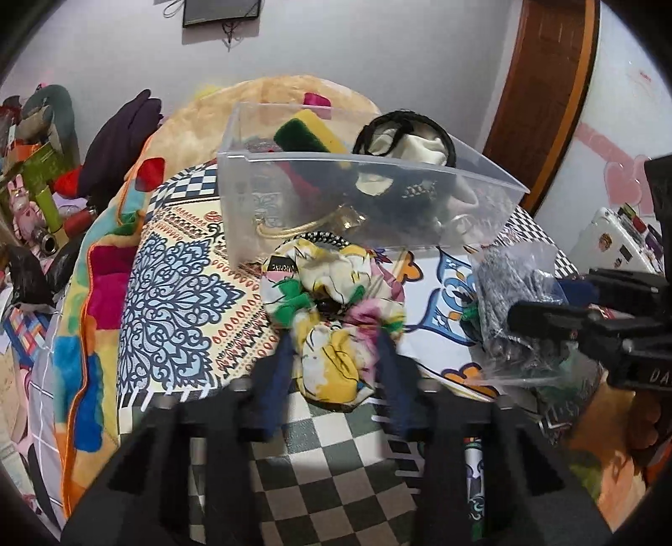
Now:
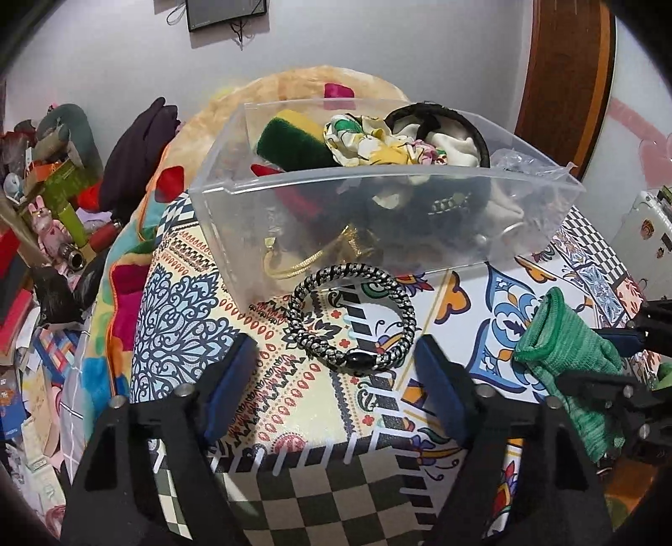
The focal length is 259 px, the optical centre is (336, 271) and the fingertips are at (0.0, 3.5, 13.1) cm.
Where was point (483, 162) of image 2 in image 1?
[450, 158]
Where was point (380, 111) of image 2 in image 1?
[361, 119]
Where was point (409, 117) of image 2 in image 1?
[388, 123]
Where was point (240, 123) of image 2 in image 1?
[240, 118]
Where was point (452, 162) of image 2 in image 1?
[422, 159]
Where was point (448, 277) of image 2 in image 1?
[404, 255]
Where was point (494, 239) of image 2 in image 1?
[446, 228]
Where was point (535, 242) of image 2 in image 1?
[484, 237]
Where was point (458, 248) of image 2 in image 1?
[412, 235]
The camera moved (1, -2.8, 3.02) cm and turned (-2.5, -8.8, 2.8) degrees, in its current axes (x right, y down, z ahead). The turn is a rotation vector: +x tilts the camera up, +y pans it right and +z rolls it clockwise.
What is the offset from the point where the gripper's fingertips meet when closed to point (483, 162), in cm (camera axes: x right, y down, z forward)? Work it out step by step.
Match in image 1: (450, 158)
Lens distortion: too large to triangulate
Depth: about 14.9 cm
Right of the camera: about 10.4 cm
Down from the camera: about -7.6 cm
From the fingertips = (right, down, depth) - fingertips = (10.4, -7.6, 14.9) - (0.0, 3.5, 13.1) = (10.4, -11.1, 1.8) cm
Is that point where the fingertips would close? no
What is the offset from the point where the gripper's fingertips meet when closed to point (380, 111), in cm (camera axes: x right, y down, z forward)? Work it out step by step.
Match in image 1: (361, 119)
Lens distortion: too large to triangulate
Depth: about 20.9 cm
Right of the camera: about 4.2 cm
Down from the camera: about -15.2 cm
From the fingertips = (right, down, depth) - fingertips = (4.2, -15.2, 20.9) - (0.0, 3.5, 13.1) = (4.2, -18.7, 7.8) cm
Is that point where the fingertips would close? no
